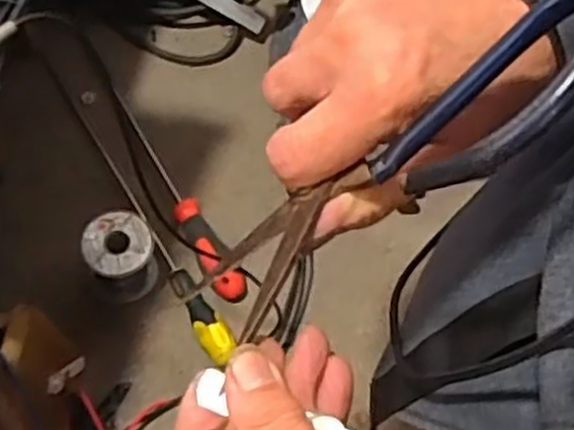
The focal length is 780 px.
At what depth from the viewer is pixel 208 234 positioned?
706 millimetres

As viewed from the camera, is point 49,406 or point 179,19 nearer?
point 49,406

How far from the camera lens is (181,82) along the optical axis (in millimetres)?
794

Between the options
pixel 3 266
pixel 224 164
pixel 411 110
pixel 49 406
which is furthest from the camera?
pixel 224 164

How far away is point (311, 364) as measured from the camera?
281mm

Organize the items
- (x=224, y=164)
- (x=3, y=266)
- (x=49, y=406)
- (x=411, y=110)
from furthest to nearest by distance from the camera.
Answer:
1. (x=224, y=164)
2. (x=3, y=266)
3. (x=49, y=406)
4. (x=411, y=110)

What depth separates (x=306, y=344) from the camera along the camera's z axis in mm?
283

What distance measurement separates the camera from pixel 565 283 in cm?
29.5

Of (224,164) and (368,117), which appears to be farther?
(224,164)

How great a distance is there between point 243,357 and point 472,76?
0.412 feet

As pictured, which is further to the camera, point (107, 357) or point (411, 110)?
point (107, 357)

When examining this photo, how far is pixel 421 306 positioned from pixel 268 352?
6.78 inches

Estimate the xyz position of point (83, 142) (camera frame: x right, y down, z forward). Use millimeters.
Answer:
(-195, -70, 736)

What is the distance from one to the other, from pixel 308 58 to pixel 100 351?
451 millimetres

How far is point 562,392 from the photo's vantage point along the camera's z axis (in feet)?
0.90

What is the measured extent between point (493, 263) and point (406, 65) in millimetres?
155

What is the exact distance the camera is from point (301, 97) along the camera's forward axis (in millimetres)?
302

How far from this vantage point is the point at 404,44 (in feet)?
0.88

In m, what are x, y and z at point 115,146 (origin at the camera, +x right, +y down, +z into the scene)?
(-0.168, -0.067, 0.751)

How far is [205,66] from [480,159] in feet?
1.97

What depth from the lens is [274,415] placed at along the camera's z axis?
0.26 meters

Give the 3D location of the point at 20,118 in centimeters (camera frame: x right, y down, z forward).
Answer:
(-24.9, -9.0, 71.5)

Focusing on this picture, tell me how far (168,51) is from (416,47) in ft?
1.88
